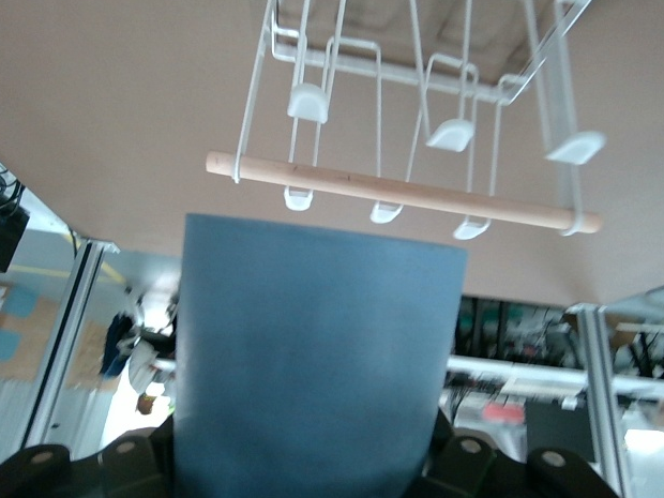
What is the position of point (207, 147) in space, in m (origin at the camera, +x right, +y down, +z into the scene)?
(-0.159, -0.129, 0.532)

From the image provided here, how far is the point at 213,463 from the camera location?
0.299 feet

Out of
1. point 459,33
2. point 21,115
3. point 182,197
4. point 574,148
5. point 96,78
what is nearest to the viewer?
point 574,148

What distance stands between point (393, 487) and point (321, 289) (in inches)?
2.01

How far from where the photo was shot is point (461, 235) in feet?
1.099

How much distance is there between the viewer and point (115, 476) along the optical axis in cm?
9.5

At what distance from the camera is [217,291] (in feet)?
0.281

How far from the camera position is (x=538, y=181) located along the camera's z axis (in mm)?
526

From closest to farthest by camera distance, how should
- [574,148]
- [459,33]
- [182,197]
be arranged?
[574,148]
[459,33]
[182,197]

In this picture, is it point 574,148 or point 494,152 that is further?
point 494,152

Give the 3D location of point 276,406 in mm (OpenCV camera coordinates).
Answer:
(-12, 33, 86)

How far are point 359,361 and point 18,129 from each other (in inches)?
24.80

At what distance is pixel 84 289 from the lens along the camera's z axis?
864mm

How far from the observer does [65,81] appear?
0.446 m

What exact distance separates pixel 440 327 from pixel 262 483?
5.2cm

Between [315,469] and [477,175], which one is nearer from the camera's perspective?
[315,469]

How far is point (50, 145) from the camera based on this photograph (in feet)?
1.842

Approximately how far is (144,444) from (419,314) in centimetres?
8.1

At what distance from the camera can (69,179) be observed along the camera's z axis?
0.645m

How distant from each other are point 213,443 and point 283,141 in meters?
0.452

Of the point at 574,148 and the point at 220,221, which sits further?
the point at 574,148

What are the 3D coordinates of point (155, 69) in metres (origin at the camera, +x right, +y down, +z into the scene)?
(-0.175, -0.179, 0.416)

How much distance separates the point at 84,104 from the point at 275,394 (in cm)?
51.4
